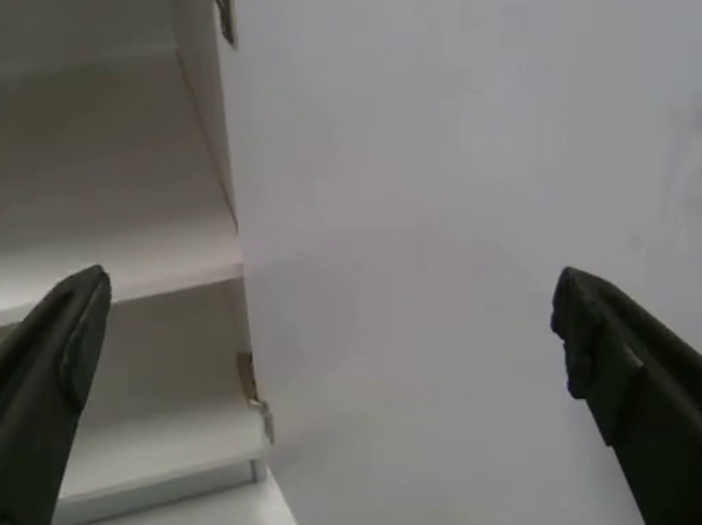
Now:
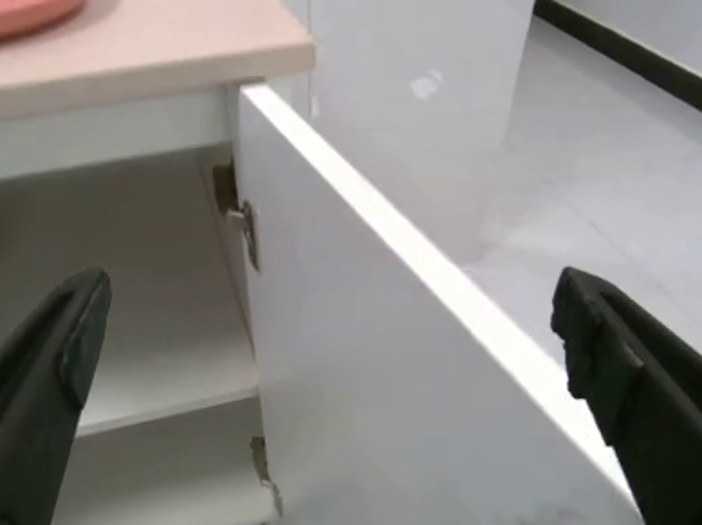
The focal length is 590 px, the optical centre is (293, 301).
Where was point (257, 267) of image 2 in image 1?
[231, 40]
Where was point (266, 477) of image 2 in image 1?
[254, 396]
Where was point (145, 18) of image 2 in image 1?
out of view
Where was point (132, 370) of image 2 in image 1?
[88, 249]
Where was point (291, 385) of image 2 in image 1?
[278, 215]
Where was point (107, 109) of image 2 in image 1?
out of view
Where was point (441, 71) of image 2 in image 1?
out of view
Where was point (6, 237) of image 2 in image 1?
out of view
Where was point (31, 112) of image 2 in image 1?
out of view
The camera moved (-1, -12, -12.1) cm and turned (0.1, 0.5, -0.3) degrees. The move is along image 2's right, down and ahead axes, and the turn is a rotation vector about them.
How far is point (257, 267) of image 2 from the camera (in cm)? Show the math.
In image 1: (231, 40)
Lens distortion: small
With the camera's turn undone = (231, 40) rotated by (-0.1, -0.5, 0.3) degrees = (227, 41)
Disparity in y = 41 - 267 = -226 px
Pixels from centre = 41 - 301 = -260 px
Depth = (focal length × move down - pixels from centre × move ahead) / disparity = (590 × (-12) - (-260) × (-12.1)) / (-226) = (-7080 - 3146) / (-226) = -10226 / (-226) = 45.2 cm
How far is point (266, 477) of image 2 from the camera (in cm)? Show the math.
In image 1: (254, 396)
Lens distortion: small
With the camera's turn undone = (254, 396) rotated by (-0.1, -0.5, 0.3) degrees = (248, 397)
Disparity in y = 397 - 477 = -80 px
Pixels from centre = 397 - 301 = 96 px
Depth = (focal length × move down - pixels from centre × move ahead) / disparity = (590 × (-12) - 96 × (-12.1)) / (-80) = (-7080 - (-1161.6)) / (-80) = -5918.4 / (-80) = 74.0 cm
